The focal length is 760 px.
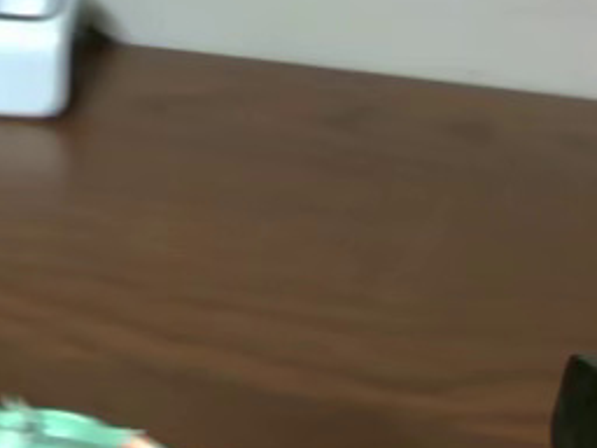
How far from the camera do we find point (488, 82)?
61.8cm

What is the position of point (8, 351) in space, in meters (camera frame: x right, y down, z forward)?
(-0.128, 0.057, 0.323)

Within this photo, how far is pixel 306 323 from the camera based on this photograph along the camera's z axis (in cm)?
36.9

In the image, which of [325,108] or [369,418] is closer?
[369,418]

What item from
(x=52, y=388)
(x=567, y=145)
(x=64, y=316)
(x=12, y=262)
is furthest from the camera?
(x=567, y=145)

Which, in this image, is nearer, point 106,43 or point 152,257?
point 152,257

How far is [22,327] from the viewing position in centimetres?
33.6

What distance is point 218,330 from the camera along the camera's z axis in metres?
0.35

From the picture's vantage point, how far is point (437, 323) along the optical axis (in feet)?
1.26

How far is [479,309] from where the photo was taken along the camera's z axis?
1.298 ft

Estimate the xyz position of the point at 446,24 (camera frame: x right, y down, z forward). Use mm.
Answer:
(111, -153, 594)

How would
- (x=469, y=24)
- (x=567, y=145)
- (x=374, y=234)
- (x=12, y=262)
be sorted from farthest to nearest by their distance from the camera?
1. (x=469, y=24)
2. (x=567, y=145)
3. (x=374, y=234)
4. (x=12, y=262)

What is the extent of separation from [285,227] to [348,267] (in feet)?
0.14

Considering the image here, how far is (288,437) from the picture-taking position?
31.2 centimetres

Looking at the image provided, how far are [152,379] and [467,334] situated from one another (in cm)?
15.0

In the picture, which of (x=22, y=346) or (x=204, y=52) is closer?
(x=22, y=346)

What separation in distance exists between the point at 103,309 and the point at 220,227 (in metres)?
0.09

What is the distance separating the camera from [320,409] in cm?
32.7

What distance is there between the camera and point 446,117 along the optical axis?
56.7 centimetres

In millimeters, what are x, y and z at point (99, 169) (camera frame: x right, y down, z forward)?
(-123, -33, 454)

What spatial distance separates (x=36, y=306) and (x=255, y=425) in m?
0.12

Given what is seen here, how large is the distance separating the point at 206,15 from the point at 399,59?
0.16 metres

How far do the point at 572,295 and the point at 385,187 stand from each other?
11.9cm
